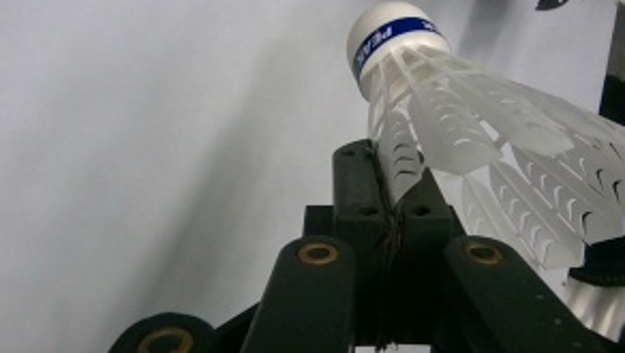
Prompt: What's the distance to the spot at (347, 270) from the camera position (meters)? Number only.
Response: 0.071

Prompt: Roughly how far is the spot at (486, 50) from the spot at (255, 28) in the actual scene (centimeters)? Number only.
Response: 13.8

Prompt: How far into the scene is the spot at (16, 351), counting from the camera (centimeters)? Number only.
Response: 19.0

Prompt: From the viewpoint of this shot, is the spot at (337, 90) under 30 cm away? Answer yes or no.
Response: yes

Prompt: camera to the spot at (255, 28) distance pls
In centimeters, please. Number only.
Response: 24.9

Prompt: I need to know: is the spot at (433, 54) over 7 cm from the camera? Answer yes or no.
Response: yes

